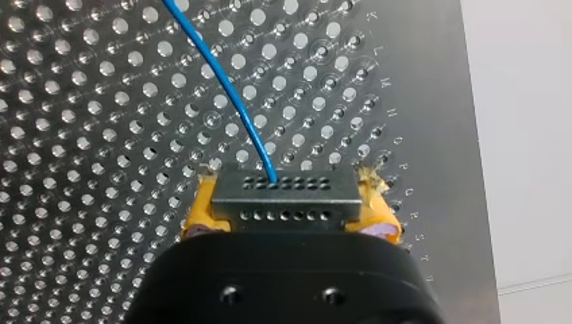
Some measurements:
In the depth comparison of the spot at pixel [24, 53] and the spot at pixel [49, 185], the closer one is the spot at pixel [24, 53].
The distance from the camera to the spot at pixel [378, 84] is twenty-five centimetres.
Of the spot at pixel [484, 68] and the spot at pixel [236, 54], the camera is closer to the spot at pixel [236, 54].
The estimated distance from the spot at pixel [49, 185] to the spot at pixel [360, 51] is twenty-four centimetres.
